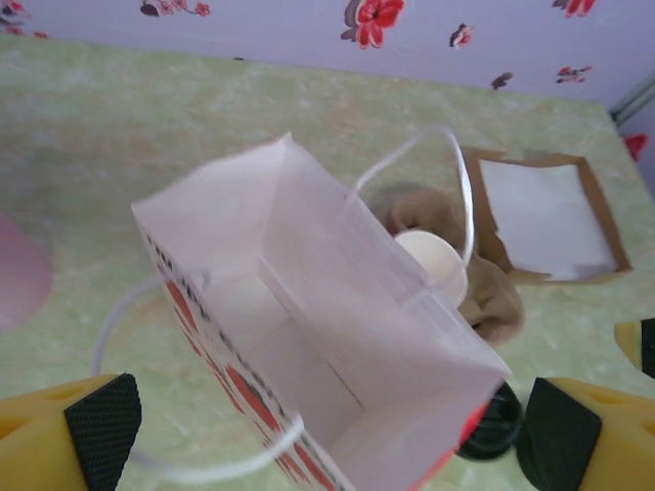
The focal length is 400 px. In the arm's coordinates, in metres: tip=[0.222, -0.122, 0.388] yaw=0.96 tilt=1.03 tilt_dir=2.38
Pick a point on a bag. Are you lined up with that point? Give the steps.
Bag: at (308, 339)
Spot straight below the gripper: (241, 440)
Error right in the image: about 0.066 m
Error up in the image: about 0.112 m
Image right, in the arm's axes = (cos(yaw), sin(yaw)) = (cos(0.96), sin(0.96)) = (0.574, 0.819)
Image up, in the arm's axes = (-sin(yaw), cos(yaw)) = (-0.819, 0.574)
Move = error right * image right + error up * image up = 0.066 * (0.574, 0.819) + 0.112 * (-0.819, 0.574) = (-0.054, 0.118) m
Goal = tip + move = (0.222, -0.122) + (-0.054, 0.118) = (0.168, -0.004) m
Length of the move = sqrt((-0.054)^2 + 0.118^2) = 0.130 m
Lined up (within 0.02 m)? 0.130 >= 0.02, so no
